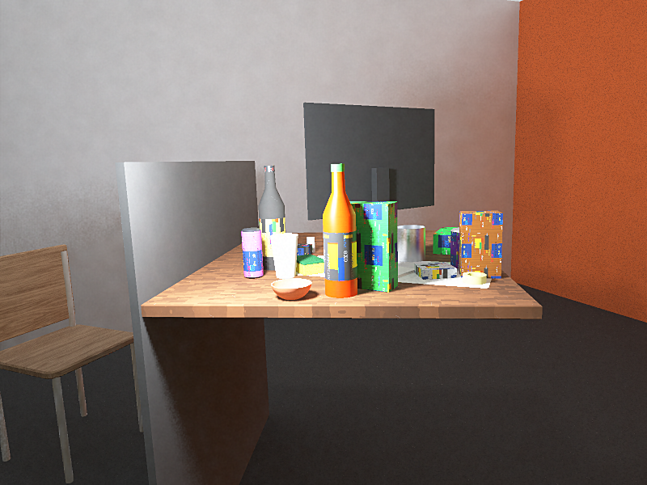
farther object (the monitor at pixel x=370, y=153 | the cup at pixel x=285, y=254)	The monitor.
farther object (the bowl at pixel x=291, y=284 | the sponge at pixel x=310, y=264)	The sponge.
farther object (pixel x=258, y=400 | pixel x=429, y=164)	Pixel x=258, y=400.
